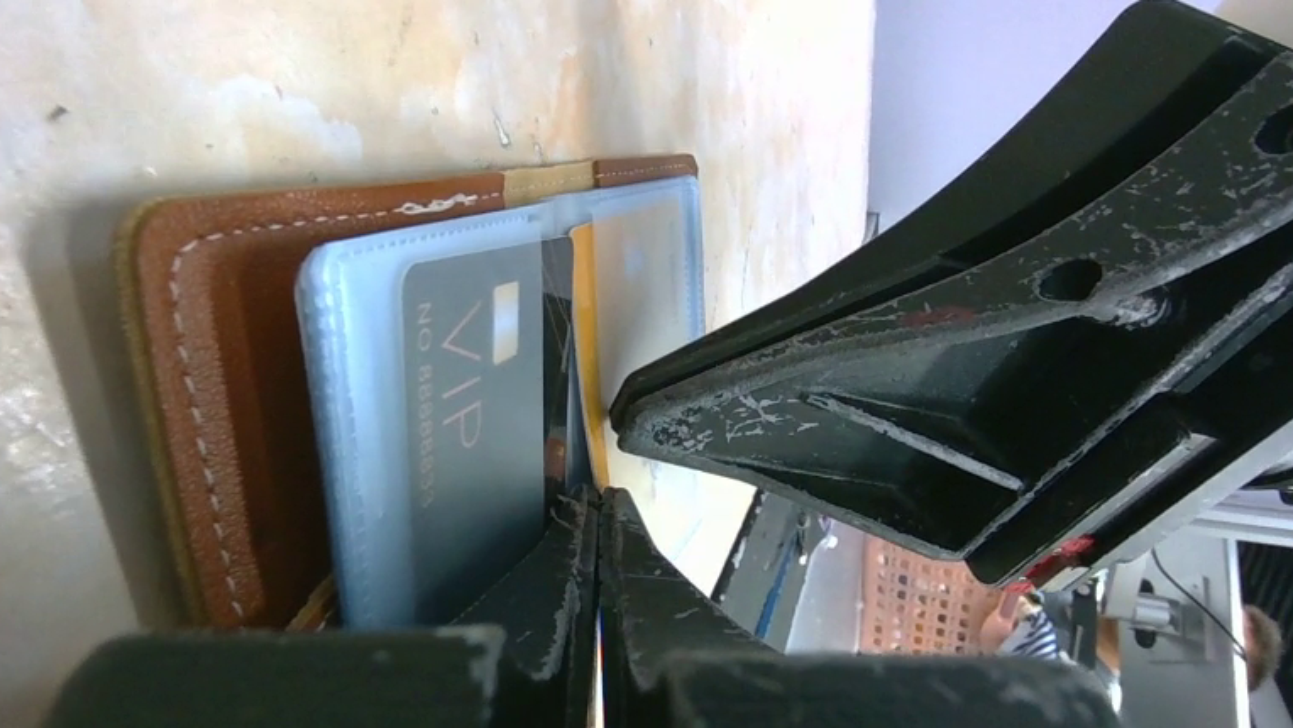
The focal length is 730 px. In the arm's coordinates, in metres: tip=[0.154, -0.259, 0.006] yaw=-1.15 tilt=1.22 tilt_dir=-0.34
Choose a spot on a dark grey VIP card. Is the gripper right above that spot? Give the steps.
Dark grey VIP card: pixel (471, 295)
Going straight down, the gripper lands at: (576, 498)
Error right in the image ≈ -0.053 m
Error up in the image ≈ 0.040 m
Image right, in the arm's axes = (cos(yaw), sin(yaw)) = (cos(-1.15), sin(-1.15)) = (0.408, -0.913)
Image up, in the arm's axes = (-sin(yaw), cos(yaw)) = (0.913, 0.408)
Move = error right · image right + error up · image up = -0.053 · (0.408, -0.913) + 0.040 · (0.913, 0.408) = (0.015, 0.065) m
New position = tip + move = (0.154, -0.259) + (0.015, 0.065) = (0.169, -0.194) m
Distance to move = √(0.015² + 0.065²) = 0.067 m
Lined up (within 0.02 m)? 0.067 ≥ 0.02, so no
